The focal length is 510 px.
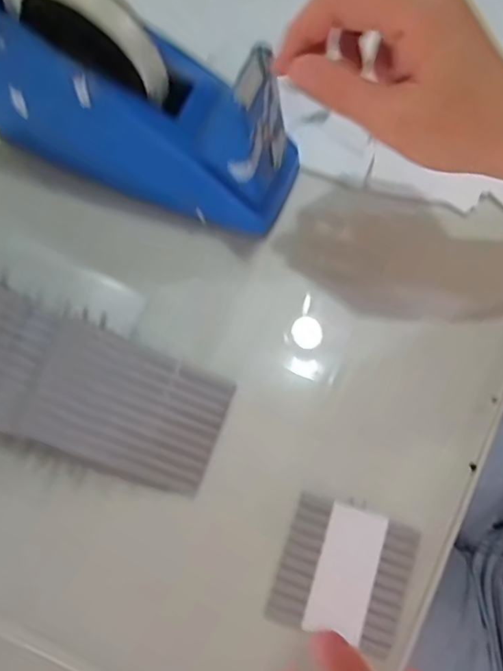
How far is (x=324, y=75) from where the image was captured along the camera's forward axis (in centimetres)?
26.3

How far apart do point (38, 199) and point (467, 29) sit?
29.7 centimetres

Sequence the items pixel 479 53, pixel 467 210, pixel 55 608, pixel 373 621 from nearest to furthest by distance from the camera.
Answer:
1. pixel 479 53
2. pixel 373 621
3. pixel 55 608
4. pixel 467 210

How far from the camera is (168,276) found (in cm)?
36.6

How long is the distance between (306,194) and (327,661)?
0.976ft

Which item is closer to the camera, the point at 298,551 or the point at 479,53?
the point at 479,53

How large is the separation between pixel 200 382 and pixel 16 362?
11.0 centimetres

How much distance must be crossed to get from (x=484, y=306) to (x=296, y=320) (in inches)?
5.16

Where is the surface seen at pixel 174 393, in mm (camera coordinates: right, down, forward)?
(-49, 38, 334)

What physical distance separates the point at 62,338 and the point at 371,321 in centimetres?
20.2

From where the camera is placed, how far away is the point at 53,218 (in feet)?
1.277

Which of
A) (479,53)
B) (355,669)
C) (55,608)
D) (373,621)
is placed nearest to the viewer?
(355,669)

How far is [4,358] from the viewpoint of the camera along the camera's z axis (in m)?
0.322

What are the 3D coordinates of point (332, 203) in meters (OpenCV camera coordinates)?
(0.058, -0.092, 0.378)

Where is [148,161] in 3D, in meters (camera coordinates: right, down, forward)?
(-0.065, -0.108, 0.350)

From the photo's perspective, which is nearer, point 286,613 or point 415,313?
point 286,613

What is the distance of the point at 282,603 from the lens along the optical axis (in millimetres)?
293

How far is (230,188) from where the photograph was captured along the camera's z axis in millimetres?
345

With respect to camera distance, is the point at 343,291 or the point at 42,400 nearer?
the point at 42,400

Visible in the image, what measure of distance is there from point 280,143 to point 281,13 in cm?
21.4

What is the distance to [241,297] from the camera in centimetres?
36.2

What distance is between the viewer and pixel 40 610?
1.015 feet

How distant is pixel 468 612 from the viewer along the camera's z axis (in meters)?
0.409
